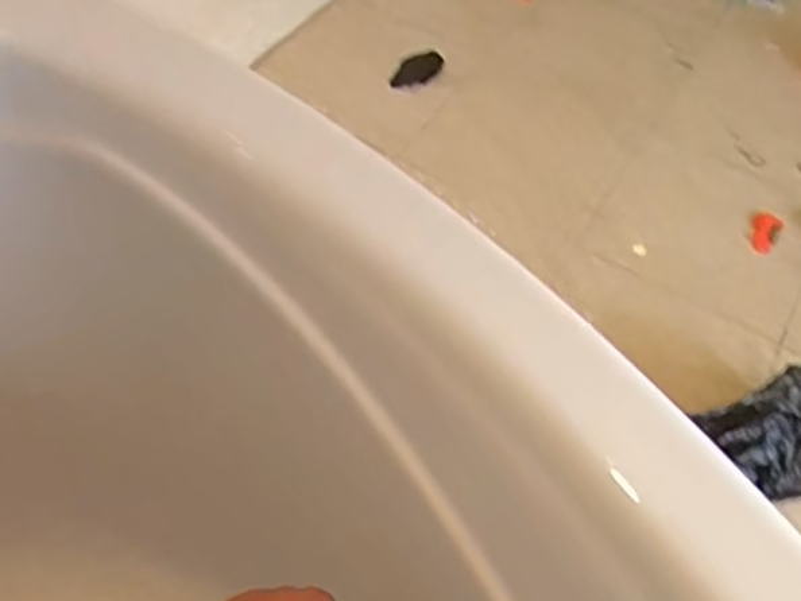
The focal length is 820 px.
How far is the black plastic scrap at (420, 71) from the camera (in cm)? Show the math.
Edges: (391, 78), (444, 64)
True span ≈ 9.0 cm
Span in the image = √((444 − 391)² + (78 − 64)²) = 55 px
Distance from the camera = focal length × true span ÷ span in the image = 820 × 9.0 ÷ 55 = 134.2 cm
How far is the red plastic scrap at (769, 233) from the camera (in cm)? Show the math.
Edges: (765, 212), (765, 254)
True span ≈ 6.0 cm
Span in the image = 254 − 212 = 42 px
Distance from the camera = focal length × true span ÷ span in the image = 820 × 6.0 ÷ 42 = 117.1 cm
